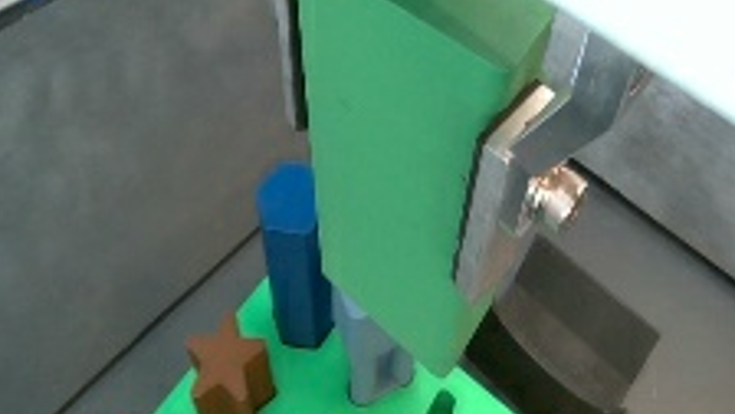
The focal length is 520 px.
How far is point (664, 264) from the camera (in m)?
0.500
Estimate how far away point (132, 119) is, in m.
0.439
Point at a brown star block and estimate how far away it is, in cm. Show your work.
Position in the image: (234, 379)
Edges: (196, 385), (271, 375)
Apparent size = sqrt((271 - 196)^2 + (385 - 375)^2) = 76 px
Real size ≈ 5.2 cm
Distance = focal length * real size / apparent size = 520 * 5.2 / 76 = 35.6 cm
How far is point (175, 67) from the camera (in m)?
0.456
